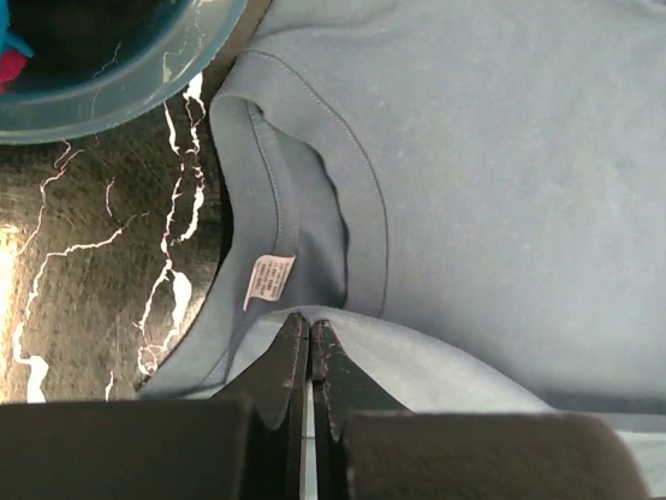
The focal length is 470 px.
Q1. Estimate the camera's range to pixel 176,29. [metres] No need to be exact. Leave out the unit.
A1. 0.14

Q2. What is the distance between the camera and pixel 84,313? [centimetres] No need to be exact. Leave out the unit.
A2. 21

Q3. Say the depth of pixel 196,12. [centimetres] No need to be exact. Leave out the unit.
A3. 14

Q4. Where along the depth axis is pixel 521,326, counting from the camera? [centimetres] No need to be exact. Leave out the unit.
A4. 32

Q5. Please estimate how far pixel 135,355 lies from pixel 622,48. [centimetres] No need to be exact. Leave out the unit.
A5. 36

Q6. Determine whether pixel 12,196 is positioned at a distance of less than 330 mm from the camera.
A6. yes

